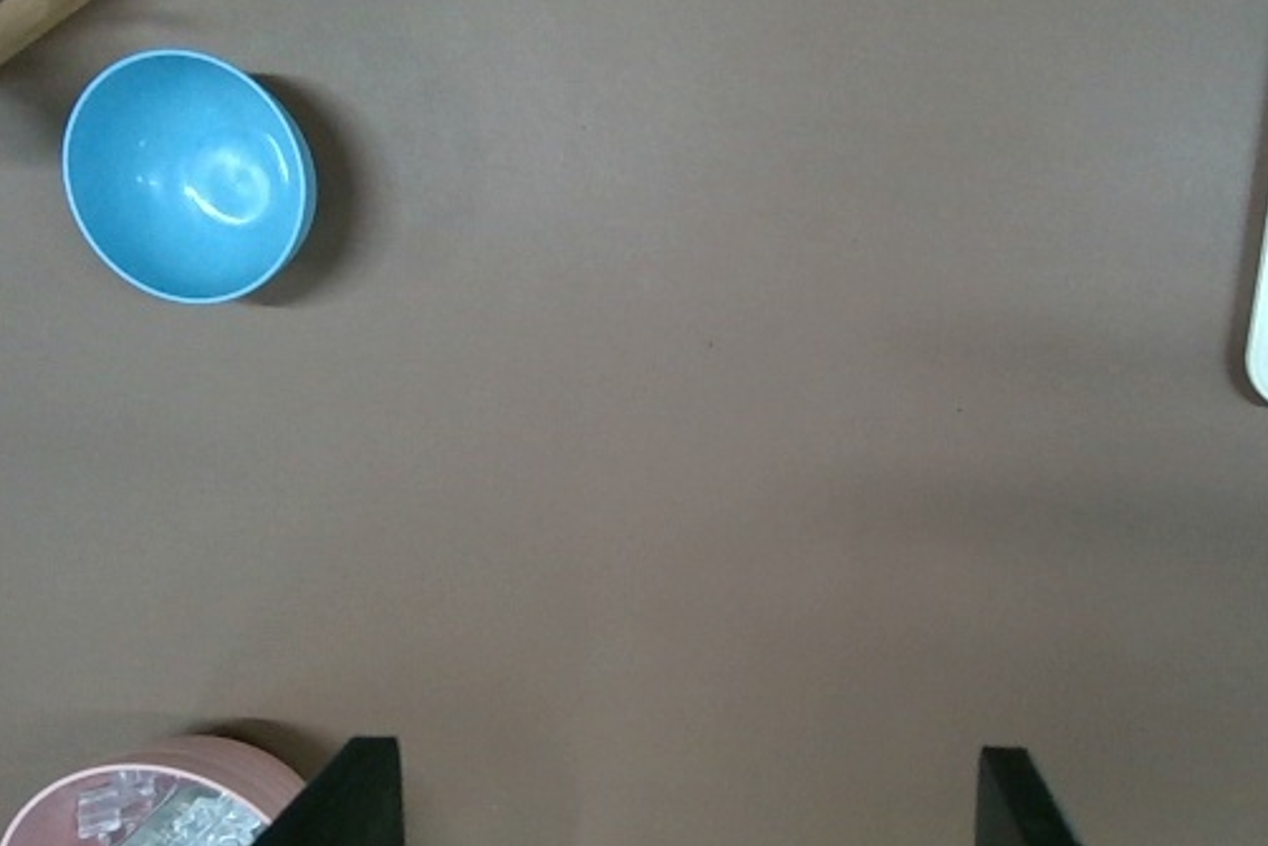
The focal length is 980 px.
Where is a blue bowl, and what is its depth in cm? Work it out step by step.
Pixel: (193, 188)
Opposite edges: (104, 258), (268, 93)
Span in the image = sqrt((268 - 104)^2 + (258 - 93)^2) = 233 px
Physical span: about 13.5 cm
Depth = focal length * physical span / span in the image = 980 * 13.5 / 233 = 56.8 cm
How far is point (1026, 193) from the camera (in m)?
0.575
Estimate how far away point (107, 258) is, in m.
0.549
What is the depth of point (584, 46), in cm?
56.2
